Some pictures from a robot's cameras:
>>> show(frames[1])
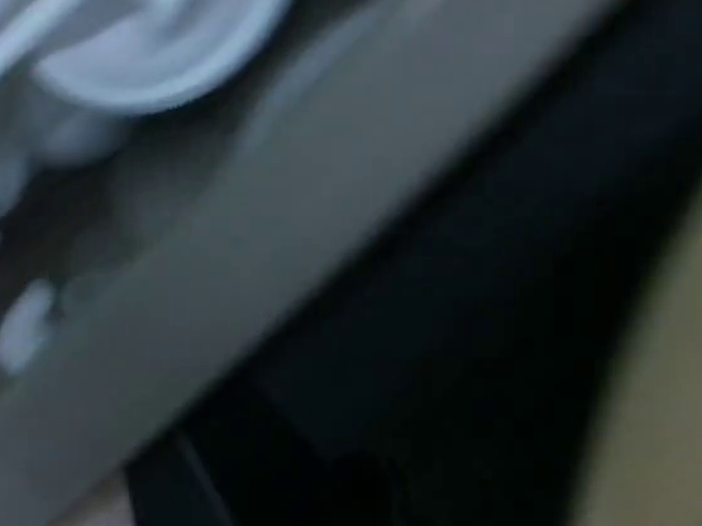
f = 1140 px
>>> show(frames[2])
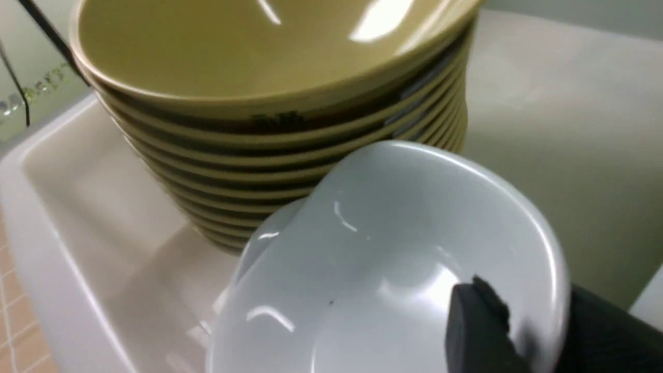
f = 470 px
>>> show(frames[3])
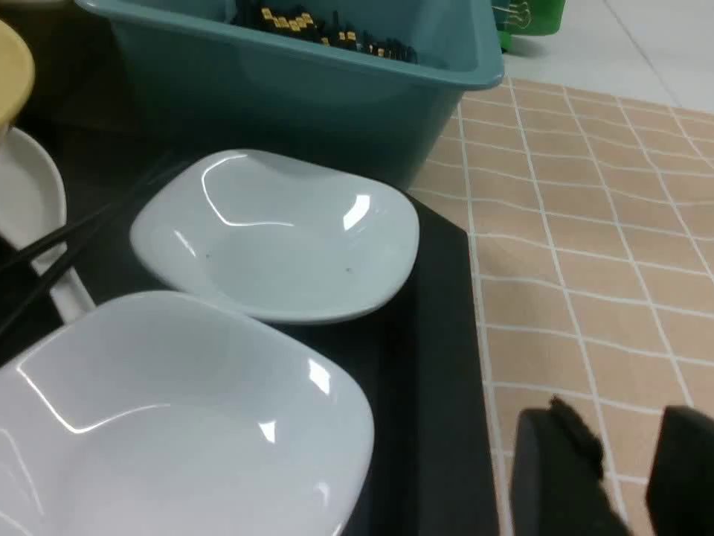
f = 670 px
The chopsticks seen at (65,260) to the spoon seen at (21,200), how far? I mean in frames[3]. The distance separating the chopsticks seen at (65,260) and the spoon seen at (21,200) is roughly 5.8 cm.
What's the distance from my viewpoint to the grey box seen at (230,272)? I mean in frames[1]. Relative to the camera, the grey box seen at (230,272) sits at a depth of 12.1 cm.
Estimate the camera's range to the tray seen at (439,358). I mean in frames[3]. The distance between the lens and the tray seen at (439,358) is 28.5 cm.
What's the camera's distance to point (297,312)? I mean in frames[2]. The camera's distance to point (297,312) comes out to 21.4 cm.
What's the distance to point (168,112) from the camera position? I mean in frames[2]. The distance between the lens and point (168,112) is 22.6 cm.
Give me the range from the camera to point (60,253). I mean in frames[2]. The scene depth at point (60,253) is 29.3 cm.
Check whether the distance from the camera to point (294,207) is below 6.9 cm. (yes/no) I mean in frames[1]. no
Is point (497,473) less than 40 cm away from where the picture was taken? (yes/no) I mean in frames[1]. yes
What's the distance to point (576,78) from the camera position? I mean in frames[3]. Seen from the camera, point (576,78) lies at a depth of 68.7 cm.
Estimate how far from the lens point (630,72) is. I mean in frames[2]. The scene depth at point (630,72) is 41.7 cm.
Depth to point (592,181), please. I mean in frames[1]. By my estimate, point (592,181) is 22.1 cm from the camera.
